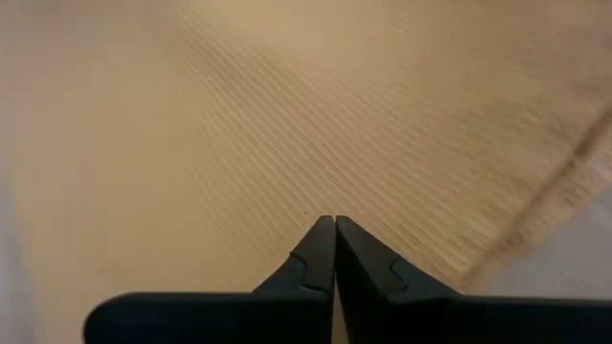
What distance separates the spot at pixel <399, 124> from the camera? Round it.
Approx. 14cm.
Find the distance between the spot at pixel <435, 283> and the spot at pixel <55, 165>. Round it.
Approx. 20cm.
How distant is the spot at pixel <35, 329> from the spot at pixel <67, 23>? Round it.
Approx. 20cm.
